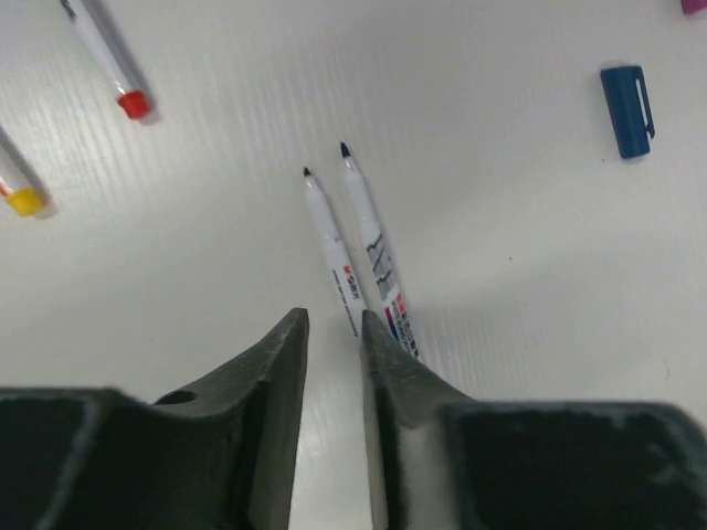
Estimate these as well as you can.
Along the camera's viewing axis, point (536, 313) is 203 mm out.
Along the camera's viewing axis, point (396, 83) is 183 mm out.
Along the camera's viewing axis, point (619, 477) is 30 mm out.
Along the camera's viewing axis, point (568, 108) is 193 mm out.
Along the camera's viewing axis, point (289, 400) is 118 mm out.
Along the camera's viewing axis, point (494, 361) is 203 mm out.
